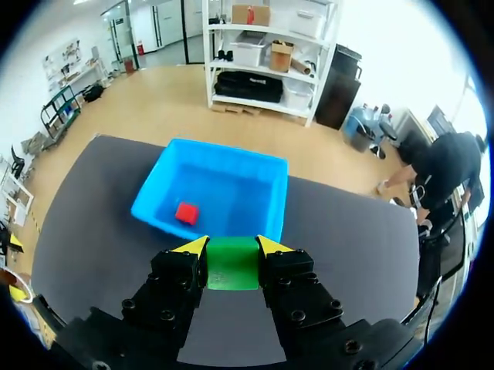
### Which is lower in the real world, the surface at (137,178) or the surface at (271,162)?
surface at (137,178)

